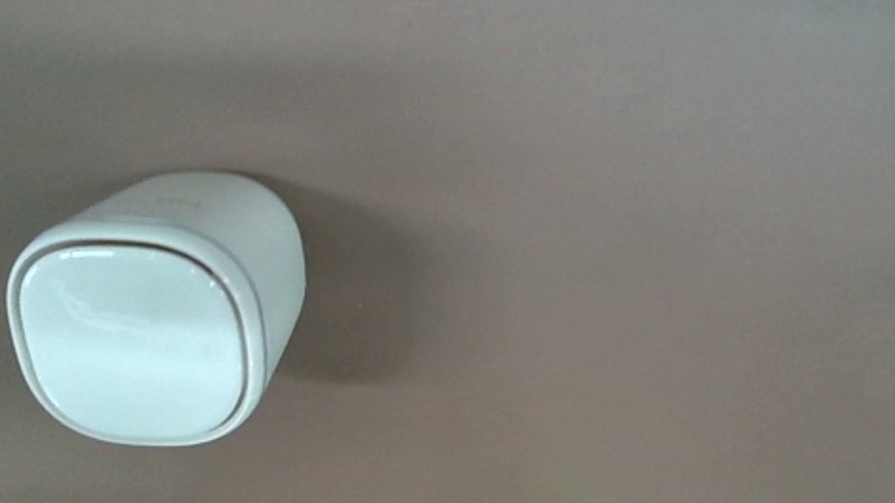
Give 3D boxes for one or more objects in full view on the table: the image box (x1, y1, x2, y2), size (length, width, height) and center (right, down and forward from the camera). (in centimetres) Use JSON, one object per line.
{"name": "white plastic container", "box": [8, 173, 305, 446], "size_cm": [13.1, 13.0, 13.8], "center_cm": [-15.9, 2.0, 45.3]}

